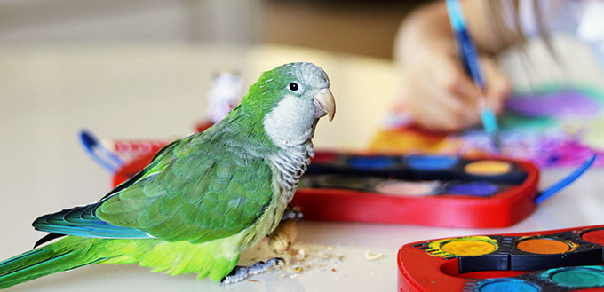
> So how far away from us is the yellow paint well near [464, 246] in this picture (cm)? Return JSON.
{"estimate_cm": 51.8}
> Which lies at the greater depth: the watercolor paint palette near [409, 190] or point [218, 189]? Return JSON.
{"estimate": "watercolor paint palette near [409, 190]"}
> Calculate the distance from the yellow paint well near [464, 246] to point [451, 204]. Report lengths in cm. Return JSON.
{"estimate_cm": 7.5}
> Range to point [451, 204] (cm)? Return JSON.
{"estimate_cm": 59.2}
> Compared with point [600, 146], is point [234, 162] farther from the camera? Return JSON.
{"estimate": false}
